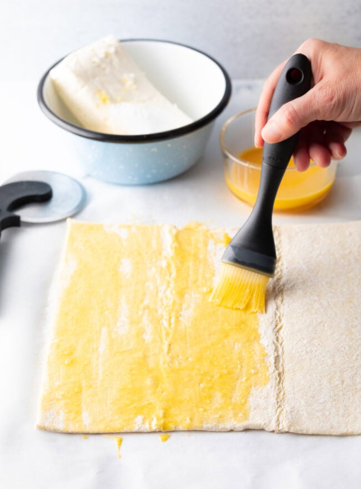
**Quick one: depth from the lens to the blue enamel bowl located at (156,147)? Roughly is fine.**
70 centimeters

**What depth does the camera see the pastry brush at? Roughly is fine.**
62 centimeters

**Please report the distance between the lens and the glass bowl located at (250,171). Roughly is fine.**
70 centimeters

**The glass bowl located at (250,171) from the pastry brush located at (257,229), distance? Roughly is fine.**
9 centimeters

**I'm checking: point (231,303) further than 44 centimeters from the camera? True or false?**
true

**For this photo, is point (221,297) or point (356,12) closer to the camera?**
point (221,297)

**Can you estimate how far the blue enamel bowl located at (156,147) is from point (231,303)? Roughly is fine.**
15 centimeters

